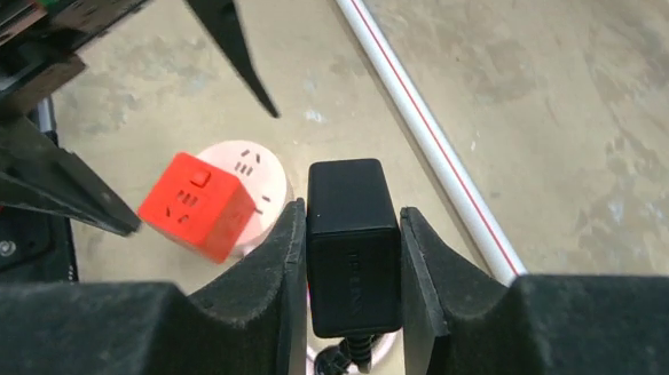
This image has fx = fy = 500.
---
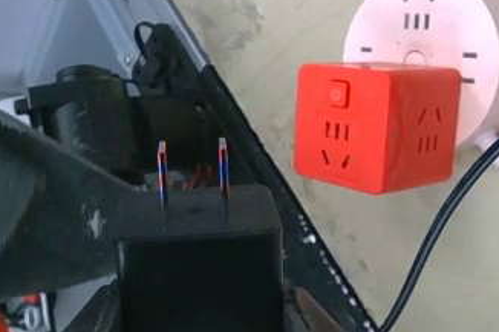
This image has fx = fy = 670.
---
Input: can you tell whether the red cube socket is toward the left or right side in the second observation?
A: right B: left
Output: A
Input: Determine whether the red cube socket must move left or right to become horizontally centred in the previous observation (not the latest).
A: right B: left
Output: A
